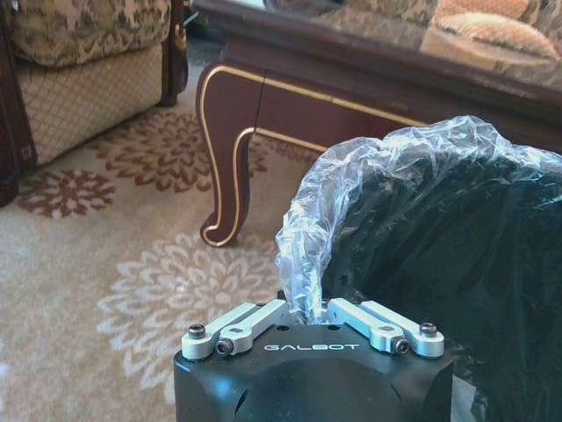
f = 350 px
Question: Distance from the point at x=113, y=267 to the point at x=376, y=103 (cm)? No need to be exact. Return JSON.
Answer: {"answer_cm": 61}

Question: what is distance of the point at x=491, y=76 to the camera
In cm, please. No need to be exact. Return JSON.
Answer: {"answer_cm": 50}

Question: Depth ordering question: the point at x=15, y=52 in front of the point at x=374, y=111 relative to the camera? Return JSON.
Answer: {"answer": false}

